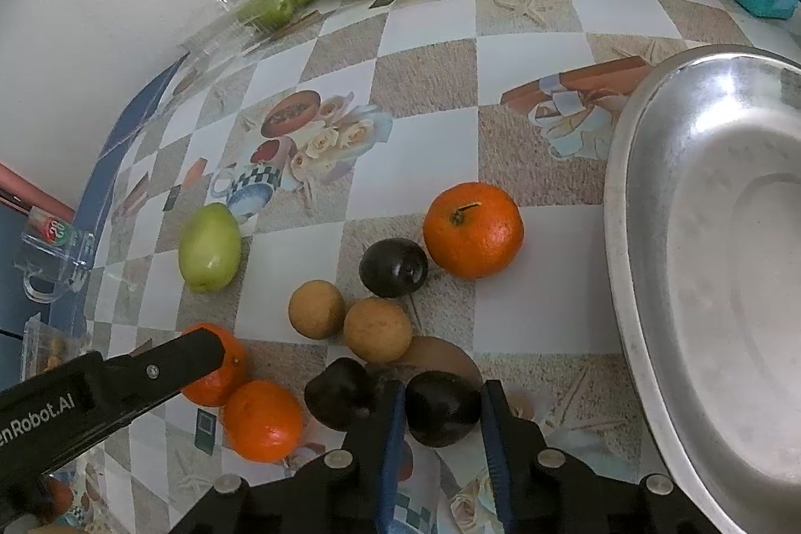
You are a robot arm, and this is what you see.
How wide does the hand have to open to take the dark round fruit near (392, 269)? Round it. Spell it out.
Answer:
three centimetres
How wide does the hand have to open to take the orange near (471, 223)? Round it. Spell it out.
Answer:
four centimetres
How far does the orange near (471, 223) sit from the dark round fruit near (392, 269)? Round it. Spell it out.
Answer:
three centimetres
